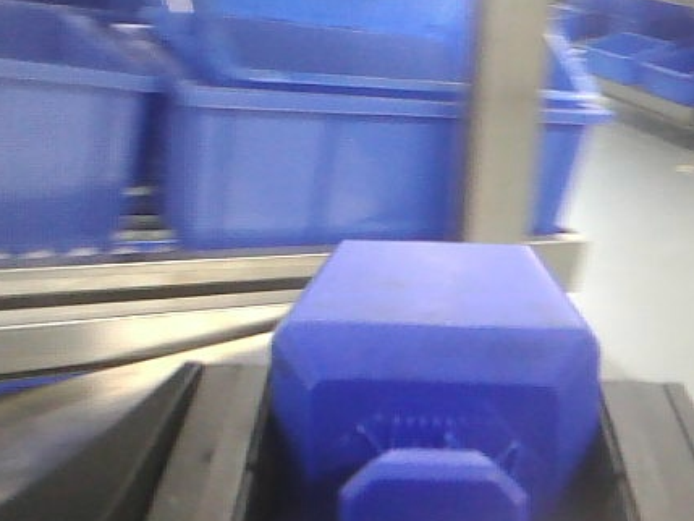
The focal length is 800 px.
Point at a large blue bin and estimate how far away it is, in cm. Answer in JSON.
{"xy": [435, 366], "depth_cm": 9.3}
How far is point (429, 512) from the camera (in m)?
0.084
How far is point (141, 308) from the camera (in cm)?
69.8
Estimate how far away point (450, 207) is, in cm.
83.6
